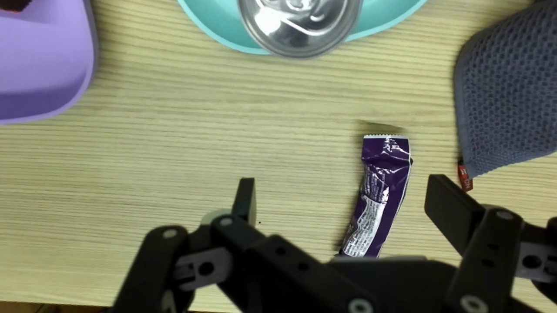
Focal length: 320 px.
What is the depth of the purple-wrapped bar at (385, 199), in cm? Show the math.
Actual size ≈ 3.7 cm
Opposite edges: (358, 193), (401, 203)
Apparent size = √((401 - 358)² + (203 - 193)²) = 44 px
Depth = focal length × actual size / apparent size = 320 × 3.7 / 44 = 26.9 cm
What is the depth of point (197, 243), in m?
0.108
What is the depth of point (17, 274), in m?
0.354
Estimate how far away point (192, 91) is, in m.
0.261
